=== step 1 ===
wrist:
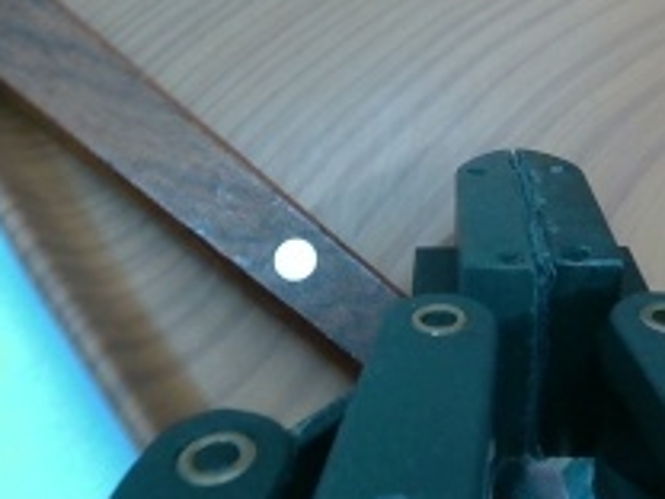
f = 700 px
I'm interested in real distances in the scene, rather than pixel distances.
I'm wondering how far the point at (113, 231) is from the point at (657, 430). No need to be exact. 0.08 m
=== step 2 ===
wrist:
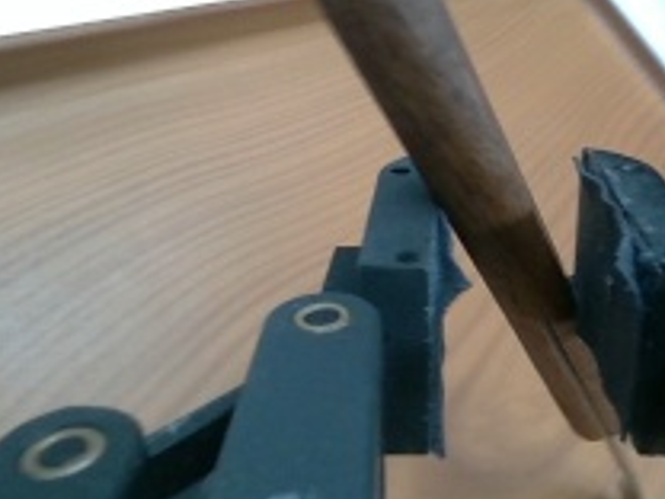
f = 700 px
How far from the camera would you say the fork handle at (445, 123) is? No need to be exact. 0.08 m
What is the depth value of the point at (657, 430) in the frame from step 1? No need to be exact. 0.06 m
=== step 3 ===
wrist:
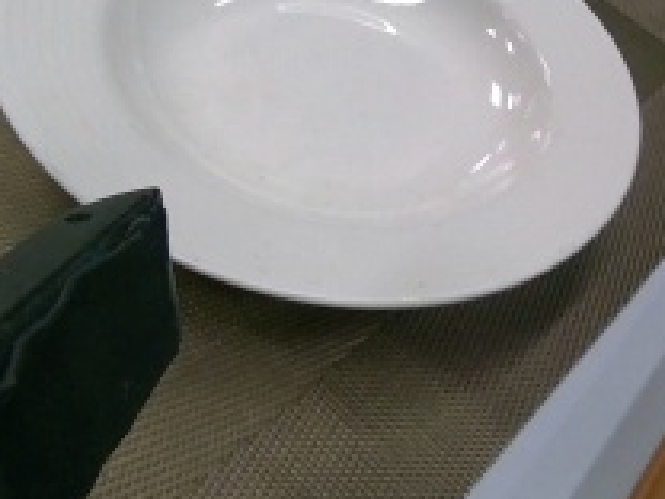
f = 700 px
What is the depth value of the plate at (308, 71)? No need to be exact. 0.26 m
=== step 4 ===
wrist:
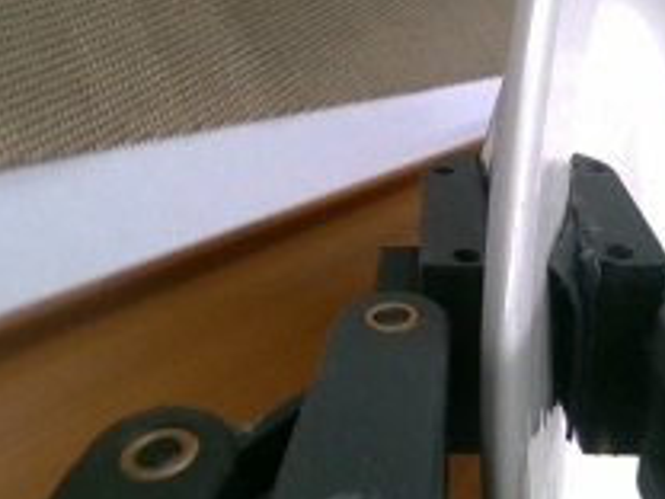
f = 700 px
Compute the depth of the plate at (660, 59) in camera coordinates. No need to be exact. 0.16 m
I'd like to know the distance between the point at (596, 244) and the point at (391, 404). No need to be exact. 0.04 m
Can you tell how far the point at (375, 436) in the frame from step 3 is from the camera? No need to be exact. 0.19 m
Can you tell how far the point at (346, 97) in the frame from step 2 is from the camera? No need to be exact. 0.20 m
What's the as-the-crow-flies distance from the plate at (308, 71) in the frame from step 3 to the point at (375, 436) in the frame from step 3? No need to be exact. 0.14 m
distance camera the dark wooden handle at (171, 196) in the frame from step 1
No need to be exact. 0.10 m
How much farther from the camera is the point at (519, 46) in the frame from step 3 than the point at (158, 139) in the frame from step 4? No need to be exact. 0.08 m
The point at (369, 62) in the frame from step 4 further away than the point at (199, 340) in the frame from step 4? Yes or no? yes
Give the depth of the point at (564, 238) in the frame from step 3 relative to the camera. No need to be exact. 0.20 m
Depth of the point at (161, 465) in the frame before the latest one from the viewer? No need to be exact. 0.18 m
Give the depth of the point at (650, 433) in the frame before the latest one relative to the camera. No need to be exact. 0.20 m
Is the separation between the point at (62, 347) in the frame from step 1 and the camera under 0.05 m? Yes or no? no
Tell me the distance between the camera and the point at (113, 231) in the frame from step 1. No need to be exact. 0.11 m
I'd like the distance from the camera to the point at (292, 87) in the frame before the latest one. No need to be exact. 0.26 m
